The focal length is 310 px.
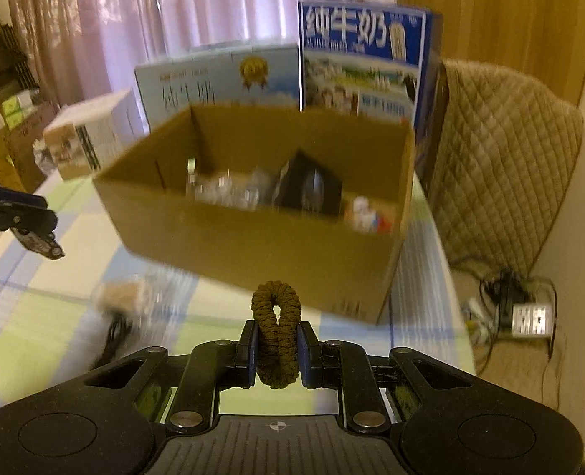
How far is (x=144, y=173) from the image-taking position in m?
0.387

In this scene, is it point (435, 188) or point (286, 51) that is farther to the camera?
point (435, 188)

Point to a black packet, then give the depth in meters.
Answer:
(307, 187), 0.370 meters

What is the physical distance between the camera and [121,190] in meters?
0.295

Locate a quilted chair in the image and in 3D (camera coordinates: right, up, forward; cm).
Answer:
(504,154), at (45.2, 18.3, 53.8)

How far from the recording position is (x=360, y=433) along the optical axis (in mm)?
53

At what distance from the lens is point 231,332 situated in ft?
1.021

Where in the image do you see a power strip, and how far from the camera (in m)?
[529,317], 0.557 m

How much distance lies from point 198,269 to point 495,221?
68.1 centimetres

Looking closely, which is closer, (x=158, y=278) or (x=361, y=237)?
(x=361, y=237)

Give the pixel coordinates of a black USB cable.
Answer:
(110, 337)

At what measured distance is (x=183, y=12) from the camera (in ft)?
3.567

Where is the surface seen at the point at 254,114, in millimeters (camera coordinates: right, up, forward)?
(-52, 177, 422)

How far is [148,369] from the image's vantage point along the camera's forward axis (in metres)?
0.072

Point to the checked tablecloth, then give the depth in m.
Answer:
(27, 333), 0.295 m

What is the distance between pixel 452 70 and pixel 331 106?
24.4 centimetres

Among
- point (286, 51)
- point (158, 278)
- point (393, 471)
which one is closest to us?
point (393, 471)

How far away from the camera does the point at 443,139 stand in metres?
0.544

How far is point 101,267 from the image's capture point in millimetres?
380

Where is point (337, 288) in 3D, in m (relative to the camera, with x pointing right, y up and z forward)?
(0.041, -0.047, 0.282)

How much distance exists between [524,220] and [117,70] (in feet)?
5.956

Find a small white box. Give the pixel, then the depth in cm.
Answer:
(85, 141), 50.4 cm

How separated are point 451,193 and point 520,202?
20.9cm
